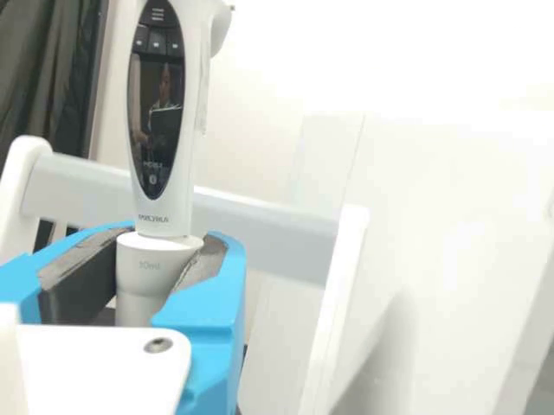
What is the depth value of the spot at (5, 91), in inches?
44.1 in

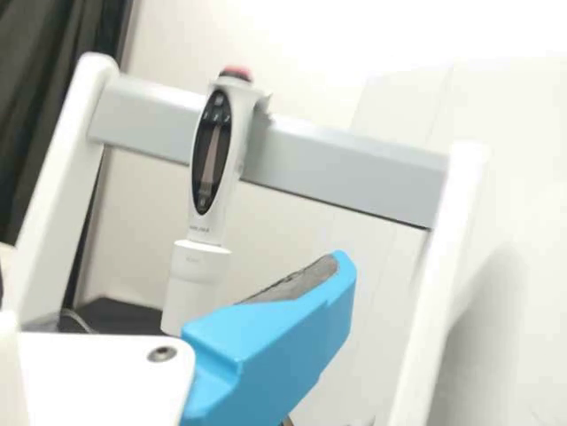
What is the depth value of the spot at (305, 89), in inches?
42.5 in

